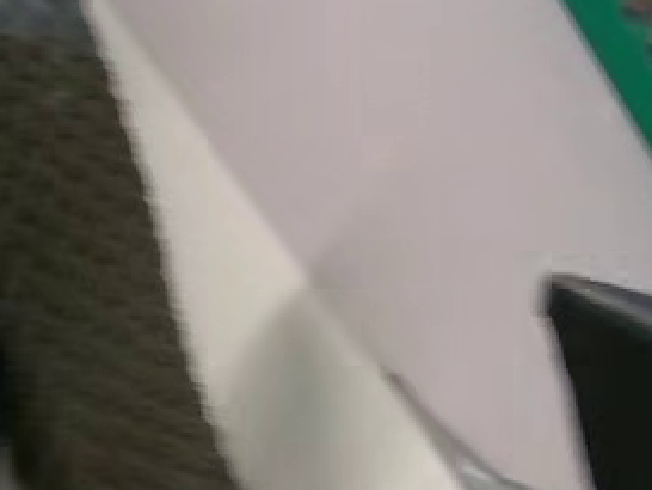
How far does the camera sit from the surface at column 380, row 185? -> 17.6 centimetres.
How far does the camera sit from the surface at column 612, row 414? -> 8.9 centimetres.
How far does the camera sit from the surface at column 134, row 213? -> 9.3 centimetres.
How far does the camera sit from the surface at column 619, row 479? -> 8.7 centimetres.
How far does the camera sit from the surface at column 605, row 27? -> 31.8 centimetres.
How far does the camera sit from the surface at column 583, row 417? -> 9.5 centimetres.
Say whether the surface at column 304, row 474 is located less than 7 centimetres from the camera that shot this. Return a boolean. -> False
